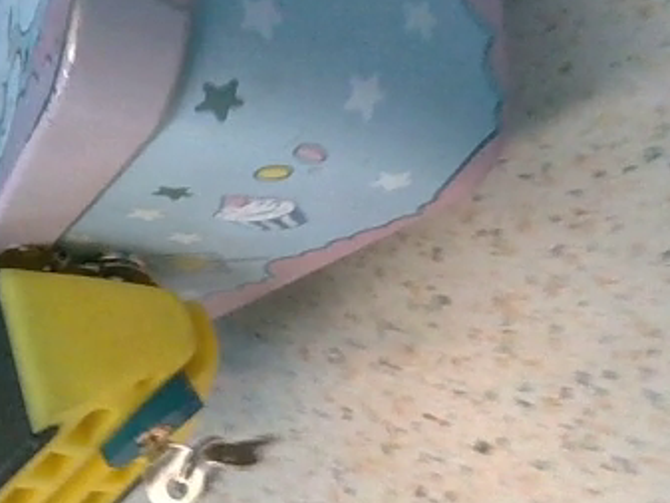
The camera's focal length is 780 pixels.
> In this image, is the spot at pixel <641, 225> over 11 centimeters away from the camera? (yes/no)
Yes.
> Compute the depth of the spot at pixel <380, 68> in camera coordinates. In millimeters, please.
Relative to the camera, the spot at pixel <380, 68> sits at a depth of 126 millimeters.
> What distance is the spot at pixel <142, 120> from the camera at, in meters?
Along the camera's viewing axis, the spot at pixel <142, 120> is 0.112 meters out.
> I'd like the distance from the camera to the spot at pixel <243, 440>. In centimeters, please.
The estimated depth of the spot at pixel <243, 440> from the camera is 25.1 centimeters.
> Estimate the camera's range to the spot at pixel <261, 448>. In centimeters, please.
The range from the camera to the spot at pixel <261, 448> is 24.4 centimeters.
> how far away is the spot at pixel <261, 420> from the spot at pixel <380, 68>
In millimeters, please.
A string stretched from the spot at pixel <380, 68> to the spot at pixel <261, 420> would measure 148 millimeters.
